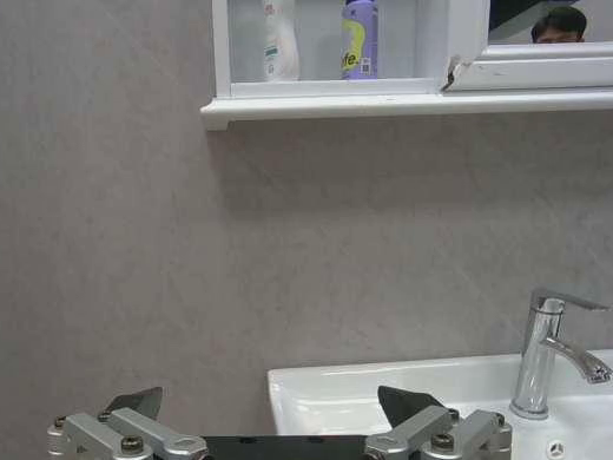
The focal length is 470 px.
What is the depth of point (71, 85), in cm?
63.1
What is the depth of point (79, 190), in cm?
66.1
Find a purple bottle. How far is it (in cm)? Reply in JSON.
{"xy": [367, 35], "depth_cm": 56.2}
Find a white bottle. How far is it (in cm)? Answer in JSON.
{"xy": [281, 52], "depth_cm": 56.2}
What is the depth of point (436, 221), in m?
0.698
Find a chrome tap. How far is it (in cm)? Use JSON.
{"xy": [542, 345], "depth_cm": 65.3}
